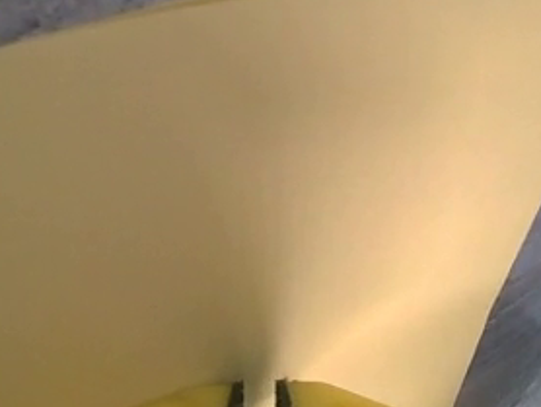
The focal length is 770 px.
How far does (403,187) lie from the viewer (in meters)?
0.093

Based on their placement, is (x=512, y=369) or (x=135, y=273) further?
(x=512, y=369)

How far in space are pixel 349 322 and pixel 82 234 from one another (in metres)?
0.047

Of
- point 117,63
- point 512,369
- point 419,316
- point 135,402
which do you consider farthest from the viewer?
point 512,369

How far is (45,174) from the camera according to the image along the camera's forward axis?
5.9cm

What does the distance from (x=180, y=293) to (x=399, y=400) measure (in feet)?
0.203

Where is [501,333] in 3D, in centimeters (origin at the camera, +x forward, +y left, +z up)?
(15.4, -4.5, -2.5)

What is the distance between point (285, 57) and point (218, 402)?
38 mm

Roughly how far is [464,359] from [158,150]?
87 mm

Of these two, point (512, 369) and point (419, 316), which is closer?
point (419, 316)

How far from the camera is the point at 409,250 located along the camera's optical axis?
0.336ft

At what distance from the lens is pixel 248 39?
6.5 cm

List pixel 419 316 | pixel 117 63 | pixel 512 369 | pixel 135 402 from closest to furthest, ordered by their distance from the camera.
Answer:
pixel 117 63 < pixel 135 402 < pixel 419 316 < pixel 512 369

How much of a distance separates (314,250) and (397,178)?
0.014 m

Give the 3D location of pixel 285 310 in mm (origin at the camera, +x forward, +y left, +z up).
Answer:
(90, -2, -12)

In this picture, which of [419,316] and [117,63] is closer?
[117,63]

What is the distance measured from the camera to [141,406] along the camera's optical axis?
8.2 cm

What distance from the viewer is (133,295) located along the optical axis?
72 millimetres

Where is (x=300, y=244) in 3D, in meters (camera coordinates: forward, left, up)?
(0.085, -0.003, -0.004)

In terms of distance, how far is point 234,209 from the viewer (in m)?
0.075

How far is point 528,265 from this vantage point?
0.478 ft

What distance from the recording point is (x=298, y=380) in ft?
0.299
